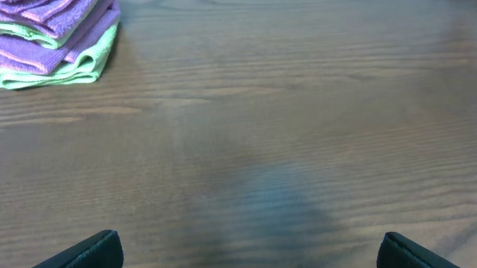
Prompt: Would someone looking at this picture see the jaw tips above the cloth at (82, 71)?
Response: no

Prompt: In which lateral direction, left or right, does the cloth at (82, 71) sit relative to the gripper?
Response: left

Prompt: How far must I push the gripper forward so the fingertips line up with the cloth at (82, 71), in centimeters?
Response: 24.7 centimeters

